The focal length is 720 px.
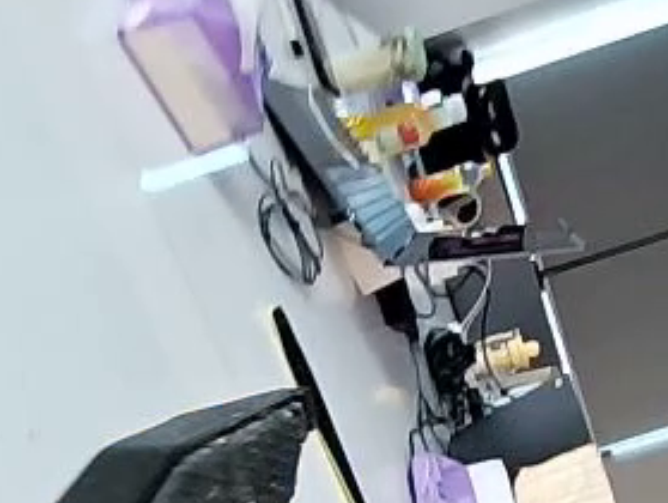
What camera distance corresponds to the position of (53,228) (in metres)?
0.416

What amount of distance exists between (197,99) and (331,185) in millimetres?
275

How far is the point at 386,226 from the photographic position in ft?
3.060

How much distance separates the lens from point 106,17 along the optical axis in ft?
1.855

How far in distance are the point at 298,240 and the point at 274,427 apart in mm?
682

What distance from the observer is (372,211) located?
918mm

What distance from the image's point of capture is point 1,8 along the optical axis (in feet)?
1.486

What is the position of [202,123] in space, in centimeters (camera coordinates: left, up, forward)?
(9.3, 9.3, 60.4)

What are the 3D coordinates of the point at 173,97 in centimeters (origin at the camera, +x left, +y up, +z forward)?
(11.0, 10.8, 59.2)

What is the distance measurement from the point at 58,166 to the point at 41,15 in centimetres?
10.0

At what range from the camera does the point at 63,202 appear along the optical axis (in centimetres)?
43.3

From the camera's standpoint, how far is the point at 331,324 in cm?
79.4

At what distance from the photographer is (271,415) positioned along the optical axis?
9.4 centimetres

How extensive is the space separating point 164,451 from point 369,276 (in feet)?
2.843

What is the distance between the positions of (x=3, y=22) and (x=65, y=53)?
0.050m

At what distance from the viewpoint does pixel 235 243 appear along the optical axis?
2.091 feet

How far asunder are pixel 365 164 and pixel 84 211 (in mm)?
646

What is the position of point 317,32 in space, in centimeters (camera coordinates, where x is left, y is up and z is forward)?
(1.6, 33.0, 121.2)
